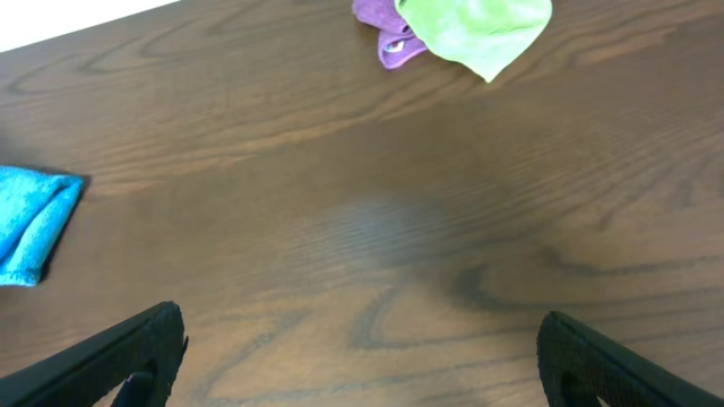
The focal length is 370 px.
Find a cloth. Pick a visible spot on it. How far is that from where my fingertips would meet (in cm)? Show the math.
Where the fingertips would meet: at (357, 336), depth ≈ 9.5 cm
Cloth: at (39, 196), depth ≈ 38.0 cm
Forward = object depth − fingertip depth = 38.0 − 9.5 = 28.5 cm
Right of the fingertips ≈ -33.4 cm
Down from the fingertips ≈ -4.1 cm
Total distance = √(forward² + right² + down²) = √(28.5² + (-33.4)² + (-4.1)²) = 44.1 cm
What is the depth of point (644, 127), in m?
0.35
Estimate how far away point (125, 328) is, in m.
0.07
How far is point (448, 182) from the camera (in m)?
0.35
